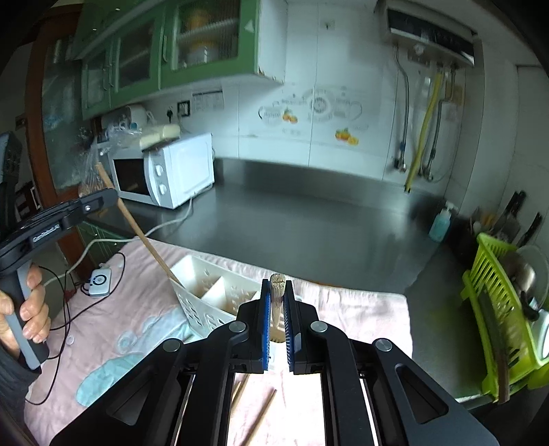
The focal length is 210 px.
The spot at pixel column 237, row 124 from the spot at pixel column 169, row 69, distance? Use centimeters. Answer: 42.1 centimeters
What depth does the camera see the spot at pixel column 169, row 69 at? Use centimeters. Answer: 48.4 centimeters
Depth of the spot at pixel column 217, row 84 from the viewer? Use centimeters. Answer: 69.0 centimeters
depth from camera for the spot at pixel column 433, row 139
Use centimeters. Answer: 60.7 centimeters
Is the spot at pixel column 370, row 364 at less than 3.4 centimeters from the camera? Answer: no
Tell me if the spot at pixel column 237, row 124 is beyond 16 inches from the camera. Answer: yes
